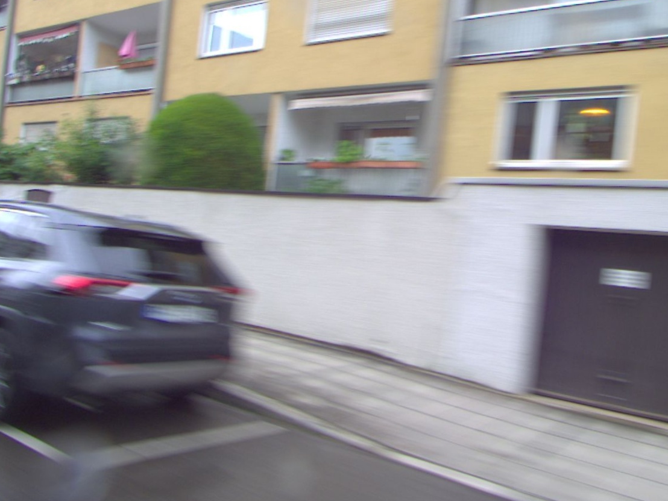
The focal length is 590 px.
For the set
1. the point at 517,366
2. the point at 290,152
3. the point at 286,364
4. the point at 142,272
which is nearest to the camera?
the point at 142,272

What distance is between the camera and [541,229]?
7.07m

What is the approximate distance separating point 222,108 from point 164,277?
338 inches

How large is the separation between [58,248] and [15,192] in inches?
468

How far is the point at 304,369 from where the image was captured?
7659 mm

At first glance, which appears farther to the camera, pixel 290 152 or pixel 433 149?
pixel 290 152

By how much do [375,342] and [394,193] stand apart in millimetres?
4761

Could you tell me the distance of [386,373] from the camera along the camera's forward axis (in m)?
7.93

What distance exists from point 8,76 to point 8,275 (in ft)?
70.4

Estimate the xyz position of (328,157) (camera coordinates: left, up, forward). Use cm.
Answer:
(8, 229, 1553)

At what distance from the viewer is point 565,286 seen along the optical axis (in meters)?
7.06

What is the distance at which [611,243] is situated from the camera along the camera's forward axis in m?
6.73

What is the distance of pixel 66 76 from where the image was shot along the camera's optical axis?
20.9m

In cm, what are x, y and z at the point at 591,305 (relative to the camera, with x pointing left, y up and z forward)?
(-312, -64, 685)

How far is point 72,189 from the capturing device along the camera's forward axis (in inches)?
556

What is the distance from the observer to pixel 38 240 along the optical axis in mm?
5102

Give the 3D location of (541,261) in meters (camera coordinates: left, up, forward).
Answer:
(-2.64, -0.13, 7.29)

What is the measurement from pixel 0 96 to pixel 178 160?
48.5 feet

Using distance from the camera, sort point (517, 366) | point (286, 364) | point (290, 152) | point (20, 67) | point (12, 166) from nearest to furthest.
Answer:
1. point (517, 366)
2. point (286, 364)
3. point (290, 152)
4. point (12, 166)
5. point (20, 67)

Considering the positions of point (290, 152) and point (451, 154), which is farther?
point (290, 152)

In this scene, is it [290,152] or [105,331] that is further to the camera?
[290,152]

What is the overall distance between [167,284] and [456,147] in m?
7.52

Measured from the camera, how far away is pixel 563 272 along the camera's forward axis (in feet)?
23.4
